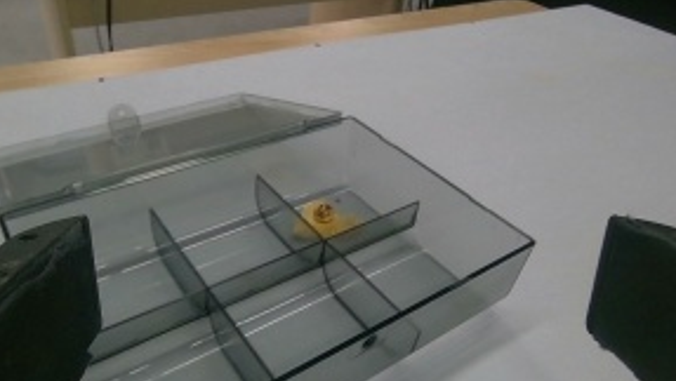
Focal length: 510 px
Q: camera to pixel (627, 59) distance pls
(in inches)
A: About 22.3 inches.
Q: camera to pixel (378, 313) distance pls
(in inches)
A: About 8.3 inches.
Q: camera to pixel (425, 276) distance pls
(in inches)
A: About 10.0 inches.
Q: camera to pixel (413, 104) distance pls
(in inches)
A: About 16.5 inches.
